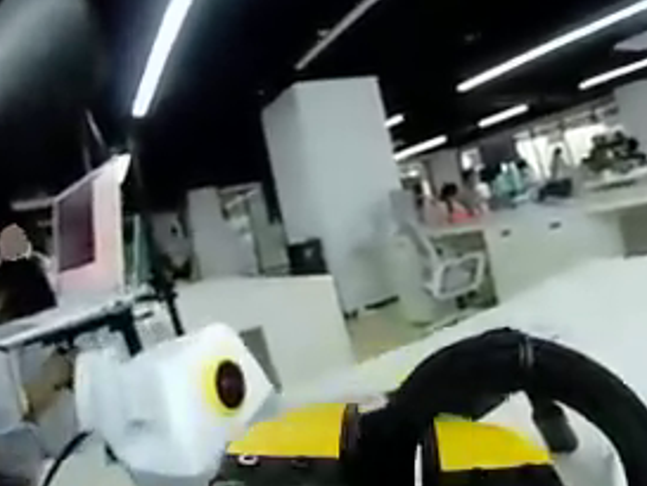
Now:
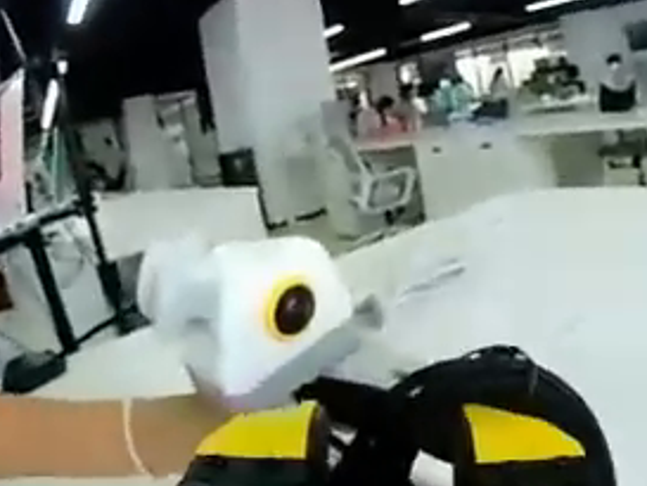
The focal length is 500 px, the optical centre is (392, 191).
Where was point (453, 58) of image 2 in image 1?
[513, 141]
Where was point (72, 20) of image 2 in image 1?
[137, 112]
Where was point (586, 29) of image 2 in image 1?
[641, 100]
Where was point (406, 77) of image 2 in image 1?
[467, 163]
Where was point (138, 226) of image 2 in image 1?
[207, 313]
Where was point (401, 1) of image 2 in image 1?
[459, 87]
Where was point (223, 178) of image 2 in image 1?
[292, 268]
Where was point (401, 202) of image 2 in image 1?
[473, 287]
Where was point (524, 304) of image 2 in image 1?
[619, 360]
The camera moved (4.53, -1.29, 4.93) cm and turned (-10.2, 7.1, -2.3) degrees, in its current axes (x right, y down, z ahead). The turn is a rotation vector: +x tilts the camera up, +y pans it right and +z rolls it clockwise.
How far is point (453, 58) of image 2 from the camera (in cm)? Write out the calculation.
Same point in image 1: (513, 141)
Lens distortion: small
Corrected for the turn = (513, 141) rotated by (10.2, -7.1, 2.3) degrees = (455, 54)
Disparity in y = 54 − 58 = -4 px, too small to triangulate
Depth ≈ 511.1 cm
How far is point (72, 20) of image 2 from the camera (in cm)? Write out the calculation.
Same point in image 1: (137, 112)
Lens distortion: too large to triangulate
Depth ≈ 401.4 cm
